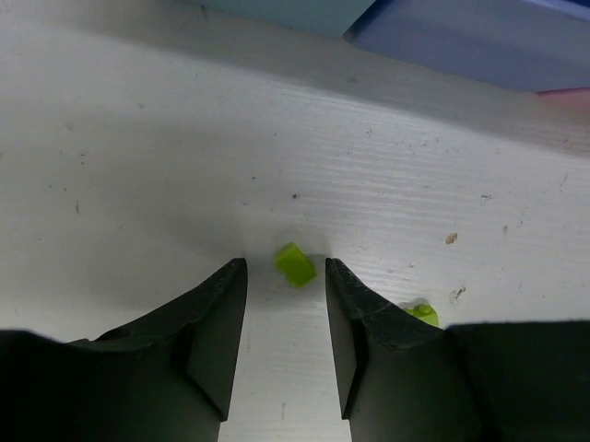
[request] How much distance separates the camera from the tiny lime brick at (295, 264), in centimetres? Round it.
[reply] 15
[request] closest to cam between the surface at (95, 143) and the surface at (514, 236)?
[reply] surface at (95, 143)
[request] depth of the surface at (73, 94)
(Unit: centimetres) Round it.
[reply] 13
